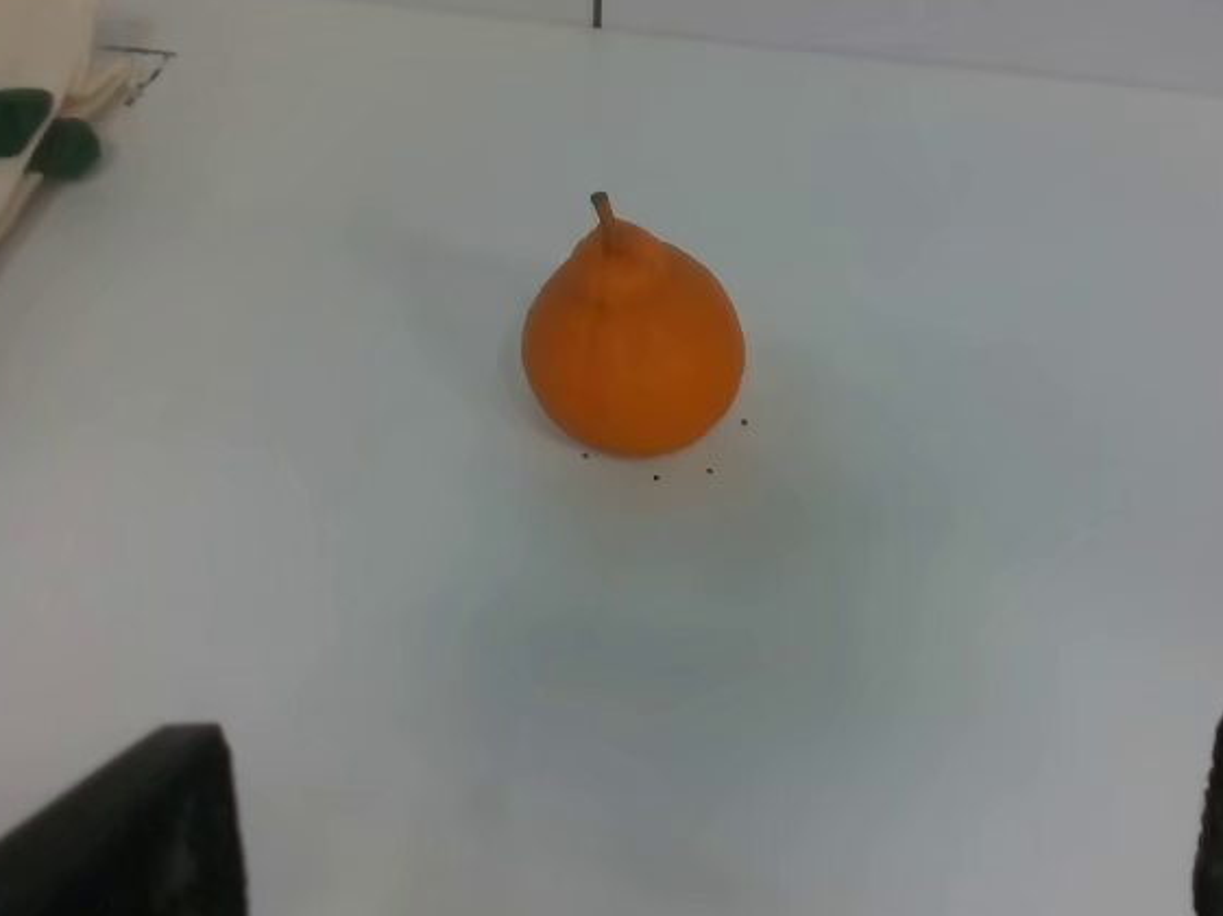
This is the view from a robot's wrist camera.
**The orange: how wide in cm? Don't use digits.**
Eight centimetres.

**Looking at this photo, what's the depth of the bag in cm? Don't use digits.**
Sixty-two centimetres.

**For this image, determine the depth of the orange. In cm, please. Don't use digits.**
Forty-six centimetres.

